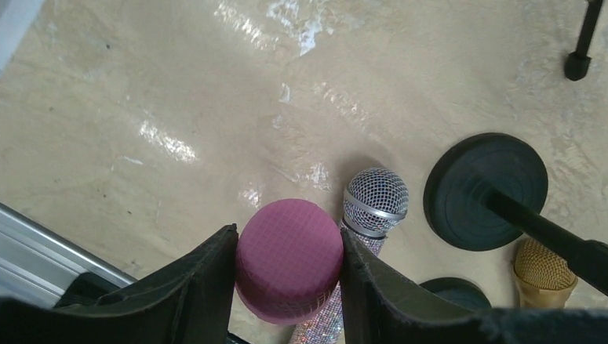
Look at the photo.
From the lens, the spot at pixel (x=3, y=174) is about 0.265 m away.
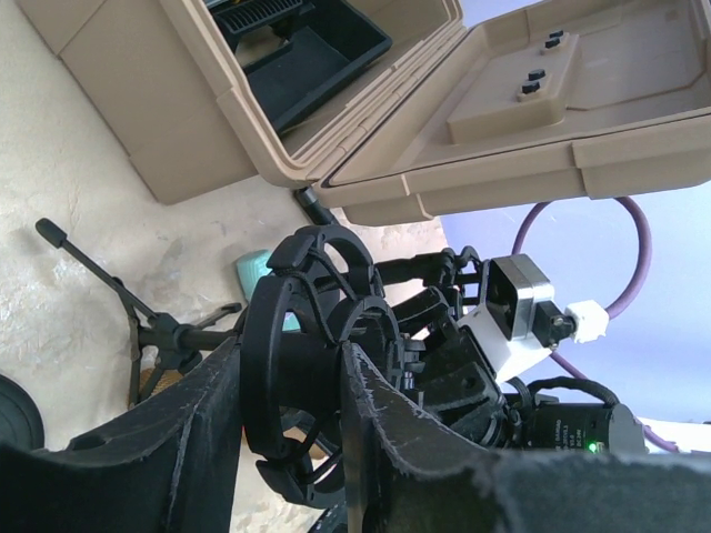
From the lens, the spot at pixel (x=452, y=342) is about 0.313 m away.
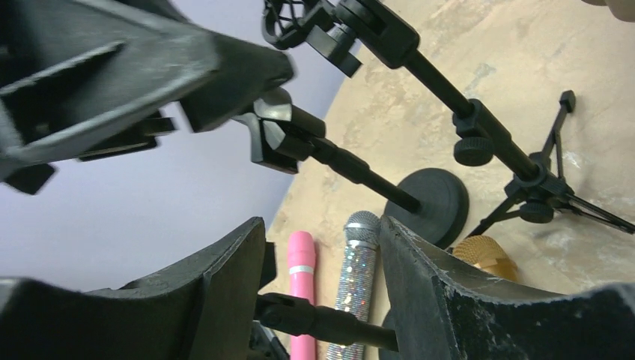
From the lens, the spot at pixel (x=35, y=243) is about 0.556 m away.
